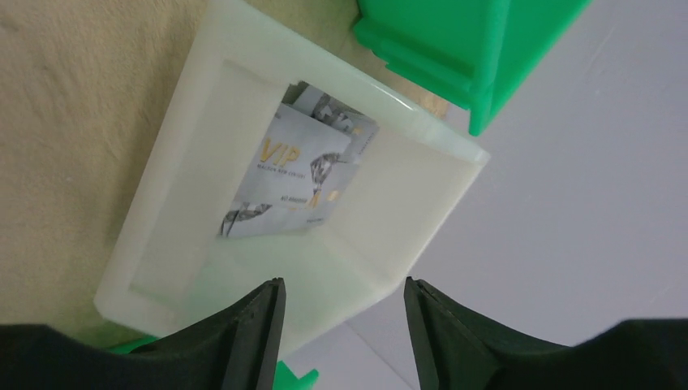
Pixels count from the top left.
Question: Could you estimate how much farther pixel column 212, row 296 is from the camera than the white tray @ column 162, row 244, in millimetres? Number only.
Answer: 27

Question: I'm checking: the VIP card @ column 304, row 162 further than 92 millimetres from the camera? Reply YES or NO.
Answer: YES.

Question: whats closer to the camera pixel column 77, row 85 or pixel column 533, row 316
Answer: pixel column 77, row 85

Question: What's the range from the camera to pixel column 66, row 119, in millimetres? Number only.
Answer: 111

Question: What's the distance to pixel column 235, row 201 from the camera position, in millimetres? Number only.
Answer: 176

